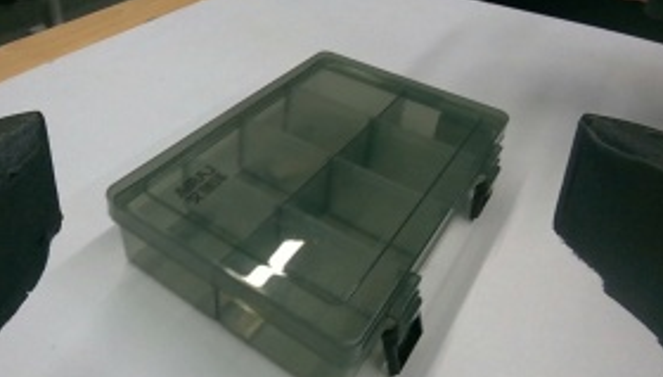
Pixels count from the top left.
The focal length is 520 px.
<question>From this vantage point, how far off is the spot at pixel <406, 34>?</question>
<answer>52.3 centimeters.</answer>
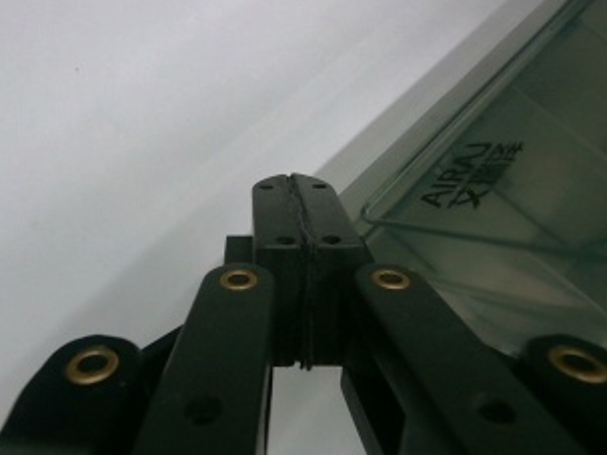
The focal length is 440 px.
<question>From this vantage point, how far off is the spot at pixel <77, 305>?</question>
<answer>13.8 centimeters.</answer>
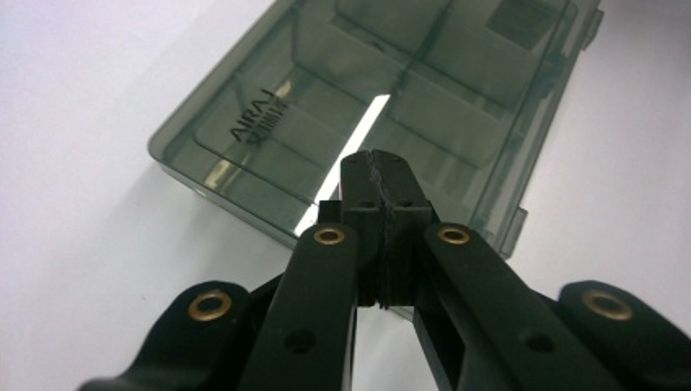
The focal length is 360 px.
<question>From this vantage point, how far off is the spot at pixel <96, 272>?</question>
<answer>16.1 centimeters.</answer>
